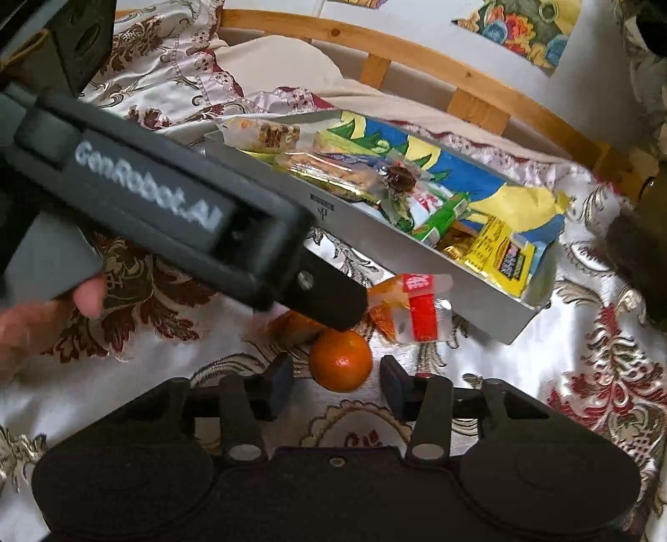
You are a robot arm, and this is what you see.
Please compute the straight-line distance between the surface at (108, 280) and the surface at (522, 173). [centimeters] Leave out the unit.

51.7

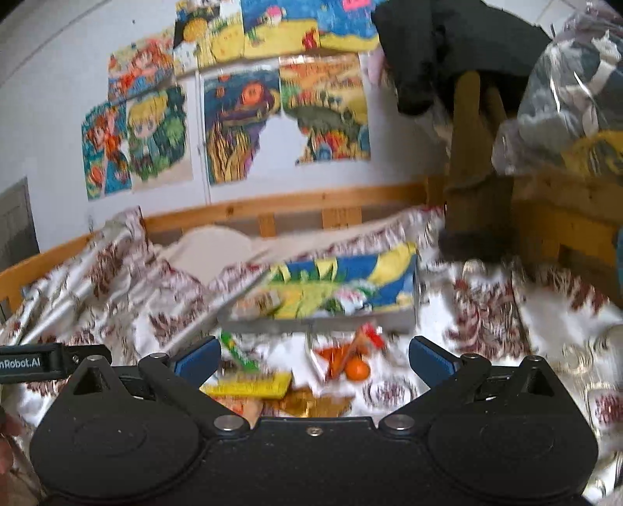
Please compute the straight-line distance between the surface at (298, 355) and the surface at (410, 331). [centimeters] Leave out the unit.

17.9

